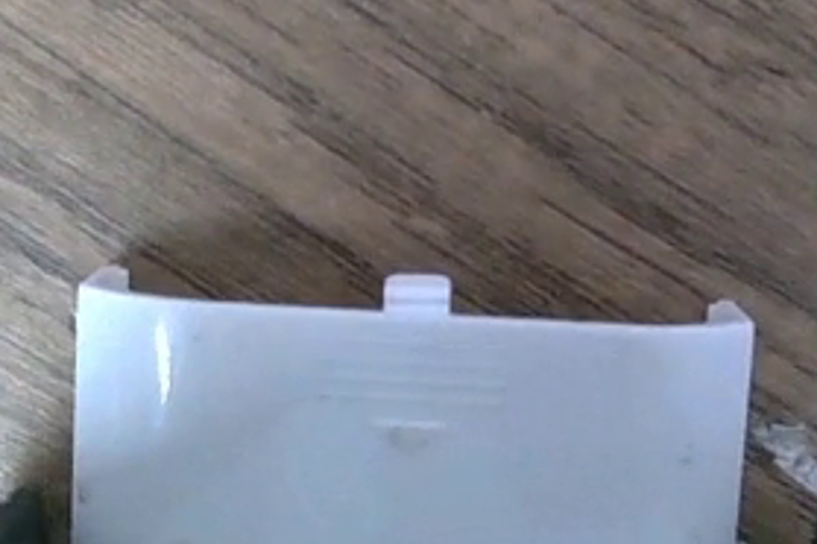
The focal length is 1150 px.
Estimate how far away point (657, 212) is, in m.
0.098
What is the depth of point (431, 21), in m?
0.096
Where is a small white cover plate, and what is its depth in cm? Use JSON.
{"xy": [402, 519], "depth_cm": 8.9}
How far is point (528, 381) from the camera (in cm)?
8.8
